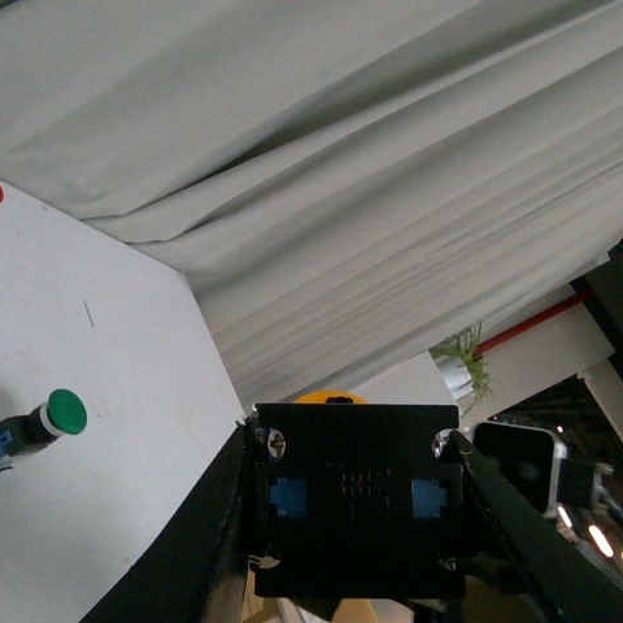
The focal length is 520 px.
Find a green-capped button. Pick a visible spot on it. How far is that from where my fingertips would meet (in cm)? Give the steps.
Where the fingertips would meet: at (340, 427), depth ~ 10.2 cm
Green-capped button: at (65, 408), depth ~ 39.3 cm
Forward = object depth - fingertip depth = 39.3 - 10.2 = 29.1 cm
Right of the fingertips ~ -18.4 cm
Down from the fingertips ~ 4.7 cm
Straight-line distance = sqrt(forward**2 + right**2 + down**2) = sqrt(29.1**2 + (-18.4)**2 + 4.7**2) = 34.7 cm
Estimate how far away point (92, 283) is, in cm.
67.5
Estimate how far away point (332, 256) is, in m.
1.09
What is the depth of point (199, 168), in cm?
69.4
